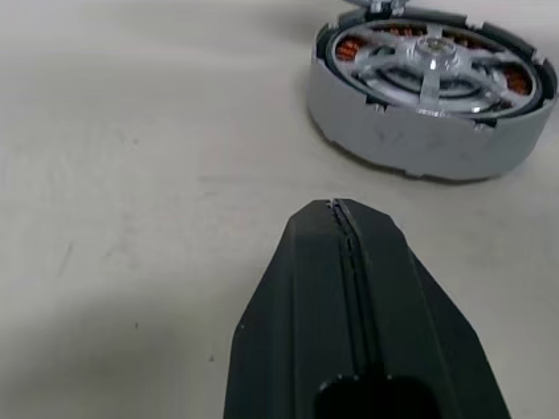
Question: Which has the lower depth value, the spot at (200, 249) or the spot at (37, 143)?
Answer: The spot at (200, 249).

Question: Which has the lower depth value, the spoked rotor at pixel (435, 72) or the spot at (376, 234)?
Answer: The spot at (376, 234).

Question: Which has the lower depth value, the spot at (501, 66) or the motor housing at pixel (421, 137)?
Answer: The motor housing at pixel (421, 137).

